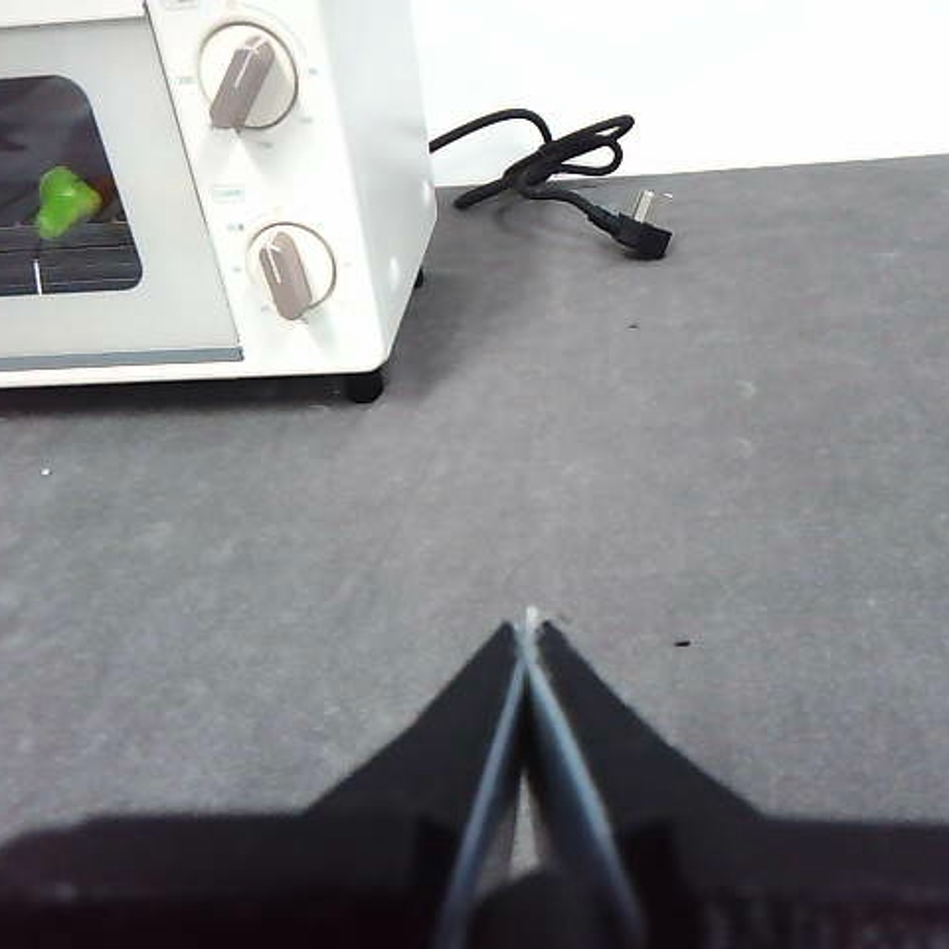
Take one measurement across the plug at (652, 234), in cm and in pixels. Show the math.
Actual span ≈ 3.3 cm
Edges: (631, 213), (668, 250)
Span in pixels = √((668 − 631)² + (250 − 213)²) = 52 px
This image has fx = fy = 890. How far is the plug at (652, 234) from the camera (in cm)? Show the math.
Depth = focal length × actual span ÷ span in pixels = 890 × 3.3 ÷ 52 = 56.5 cm
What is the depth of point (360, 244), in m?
0.372
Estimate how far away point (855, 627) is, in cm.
29.3
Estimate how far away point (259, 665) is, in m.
0.293
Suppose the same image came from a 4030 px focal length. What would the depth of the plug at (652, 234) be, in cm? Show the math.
Depth = focal length × actual span ÷ span in pixels = 4030 × 3.3 ÷ 52 = 255.8 cm
